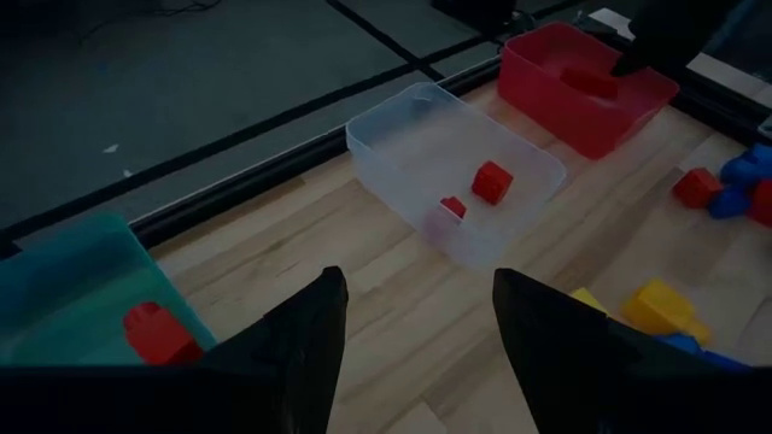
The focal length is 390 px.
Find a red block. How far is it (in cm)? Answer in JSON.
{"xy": [491, 182], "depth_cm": 39.4}
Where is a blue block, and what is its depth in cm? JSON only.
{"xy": [730, 204], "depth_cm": 41.1}
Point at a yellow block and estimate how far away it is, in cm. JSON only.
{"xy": [658, 311], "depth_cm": 31.7}
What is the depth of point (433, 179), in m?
0.427
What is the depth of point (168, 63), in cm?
194.1
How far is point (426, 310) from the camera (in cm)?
33.7
